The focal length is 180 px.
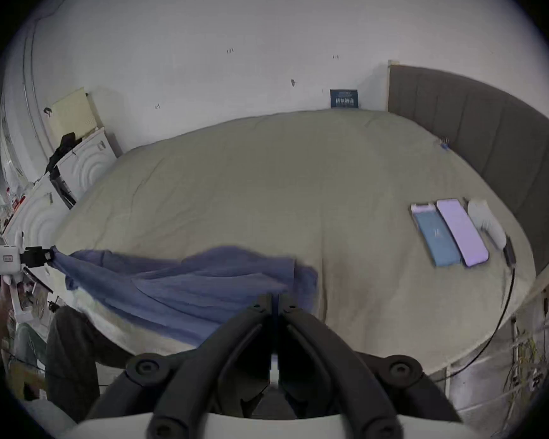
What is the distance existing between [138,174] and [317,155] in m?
0.765

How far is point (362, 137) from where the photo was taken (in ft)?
1.722

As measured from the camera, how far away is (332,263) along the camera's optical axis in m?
0.254

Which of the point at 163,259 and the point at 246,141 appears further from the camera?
the point at 246,141

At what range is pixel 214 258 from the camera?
0.287 metres

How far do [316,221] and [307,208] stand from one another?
0.123ft

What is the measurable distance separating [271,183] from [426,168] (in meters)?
0.419

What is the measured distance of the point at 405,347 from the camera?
0.149 metres

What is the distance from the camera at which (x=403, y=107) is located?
0.633 metres

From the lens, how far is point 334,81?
0.834 m

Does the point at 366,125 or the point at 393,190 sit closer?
the point at 393,190

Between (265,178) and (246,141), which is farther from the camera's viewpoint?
(246,141)

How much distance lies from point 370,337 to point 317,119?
85.2cm

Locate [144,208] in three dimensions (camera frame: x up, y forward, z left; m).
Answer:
(0.031, 0.440, 0.380)

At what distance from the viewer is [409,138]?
46.7 cm

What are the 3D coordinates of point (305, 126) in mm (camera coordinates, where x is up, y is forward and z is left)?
(390, 684, -128)

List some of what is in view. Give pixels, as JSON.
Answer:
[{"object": "shirt", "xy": [183, 283]}, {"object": "dark padded headboard", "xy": [499, 145]}]

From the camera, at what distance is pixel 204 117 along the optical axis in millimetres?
1043
